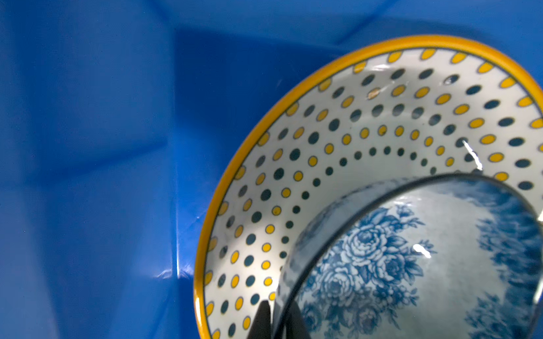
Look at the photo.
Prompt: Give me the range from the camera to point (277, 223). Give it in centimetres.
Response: It's 12.0 centimetres away.

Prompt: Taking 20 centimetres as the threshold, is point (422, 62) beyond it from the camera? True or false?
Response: False

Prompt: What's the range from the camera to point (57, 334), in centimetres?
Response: Approximately 5.9 centimetres.

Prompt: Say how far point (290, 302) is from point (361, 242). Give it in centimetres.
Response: Approximately 6.5 centimetres.

